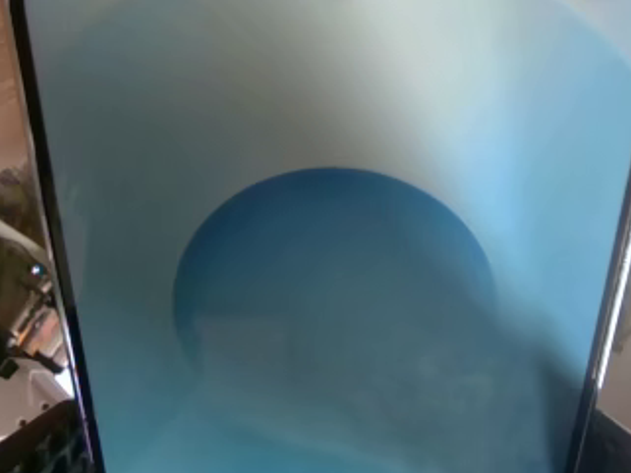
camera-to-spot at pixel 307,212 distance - 7.7 cm
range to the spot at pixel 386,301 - 8.2 cm
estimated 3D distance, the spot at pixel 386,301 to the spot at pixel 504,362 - 1.8 cm
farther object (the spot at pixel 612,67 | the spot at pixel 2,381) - the spot at pixel 2,381
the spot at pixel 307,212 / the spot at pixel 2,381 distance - 48.4 cm
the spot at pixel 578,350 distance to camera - 8.3 cm
